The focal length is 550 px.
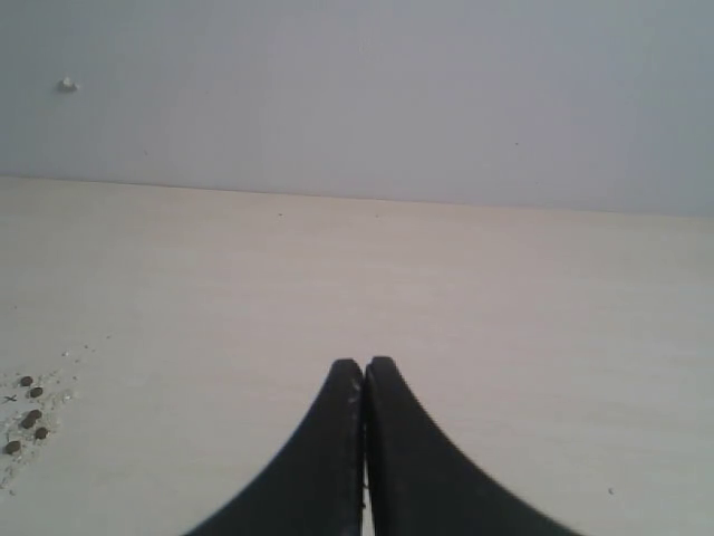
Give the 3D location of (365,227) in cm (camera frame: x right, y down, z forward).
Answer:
(1.1, -2.2, 62.5)

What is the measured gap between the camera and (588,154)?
2.064ft

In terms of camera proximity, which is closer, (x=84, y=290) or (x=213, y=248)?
(x=84, y=290)

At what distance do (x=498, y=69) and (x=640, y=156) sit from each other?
0.19 meters

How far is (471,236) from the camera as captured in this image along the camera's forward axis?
613 mm

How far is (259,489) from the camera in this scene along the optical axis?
71 mm

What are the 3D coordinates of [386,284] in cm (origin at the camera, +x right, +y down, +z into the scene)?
(3.0, 3.6, 52.4)

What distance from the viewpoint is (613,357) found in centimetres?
44.1

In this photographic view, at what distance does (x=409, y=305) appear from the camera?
49.5cm

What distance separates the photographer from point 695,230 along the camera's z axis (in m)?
0.64

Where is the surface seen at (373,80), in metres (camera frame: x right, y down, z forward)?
(0.020, -0.185, 0.615)

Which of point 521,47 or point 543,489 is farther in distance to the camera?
point 521,47

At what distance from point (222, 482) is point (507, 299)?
296 mm

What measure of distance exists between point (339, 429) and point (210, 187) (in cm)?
66.5

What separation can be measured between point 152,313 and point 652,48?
1.789 feet

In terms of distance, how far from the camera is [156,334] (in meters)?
0.45

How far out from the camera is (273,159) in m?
0.68

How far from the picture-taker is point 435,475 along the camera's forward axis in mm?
74

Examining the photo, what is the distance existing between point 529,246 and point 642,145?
17.2cm

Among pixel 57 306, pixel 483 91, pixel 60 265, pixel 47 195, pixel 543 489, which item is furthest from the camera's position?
pixel 47 195

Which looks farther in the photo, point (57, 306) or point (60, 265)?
point (60, 265)

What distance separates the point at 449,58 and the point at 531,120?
11.6 centimetres

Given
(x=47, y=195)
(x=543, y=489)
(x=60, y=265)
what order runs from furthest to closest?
1. (x=47, y=195)
2. (x=60, y=265)
3. (x=543, y=489)
